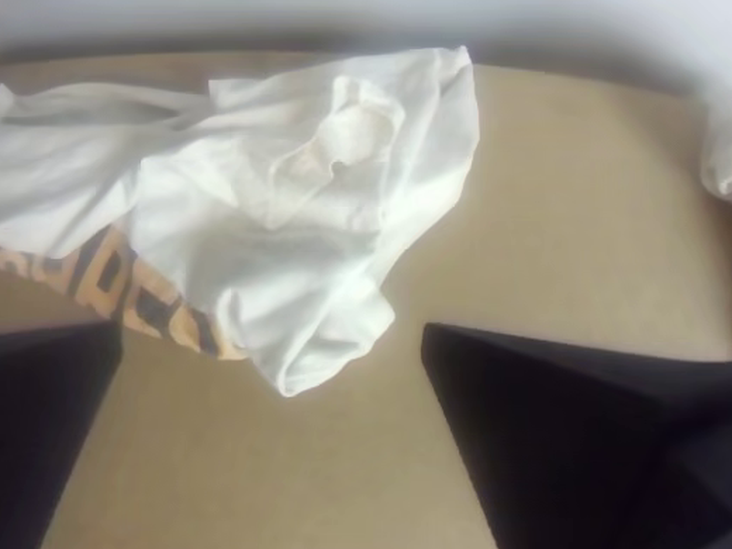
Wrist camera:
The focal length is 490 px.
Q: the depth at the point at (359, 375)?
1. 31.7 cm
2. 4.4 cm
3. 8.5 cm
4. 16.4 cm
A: 1
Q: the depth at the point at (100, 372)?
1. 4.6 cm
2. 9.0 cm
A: 2
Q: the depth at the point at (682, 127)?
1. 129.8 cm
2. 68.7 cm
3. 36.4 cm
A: 3
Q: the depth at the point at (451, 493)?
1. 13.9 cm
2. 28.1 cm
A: 2
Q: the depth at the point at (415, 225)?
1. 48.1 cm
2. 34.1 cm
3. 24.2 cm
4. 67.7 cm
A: 2
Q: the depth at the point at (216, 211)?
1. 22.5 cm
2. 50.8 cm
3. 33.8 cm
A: 3
